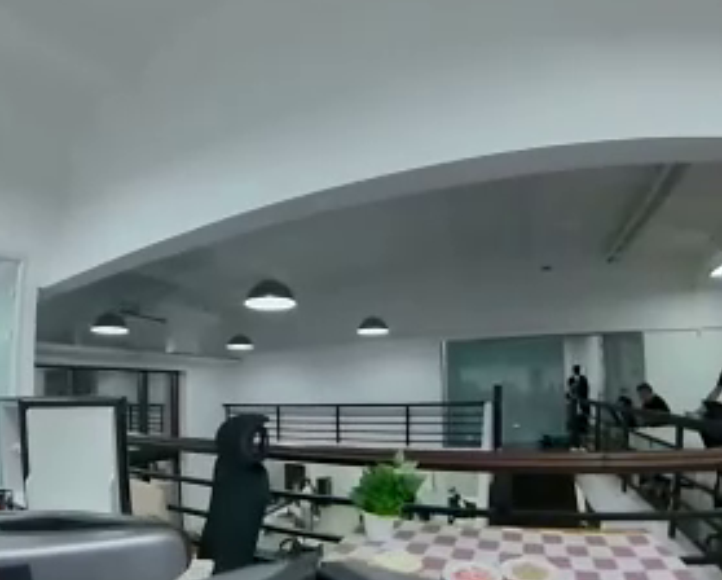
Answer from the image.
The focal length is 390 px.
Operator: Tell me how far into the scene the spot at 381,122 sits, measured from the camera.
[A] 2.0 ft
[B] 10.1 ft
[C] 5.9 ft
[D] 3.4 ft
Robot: [C]
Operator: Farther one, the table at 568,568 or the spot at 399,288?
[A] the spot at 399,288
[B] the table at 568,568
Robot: [A]
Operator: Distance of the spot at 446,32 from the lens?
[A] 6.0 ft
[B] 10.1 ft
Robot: [A]
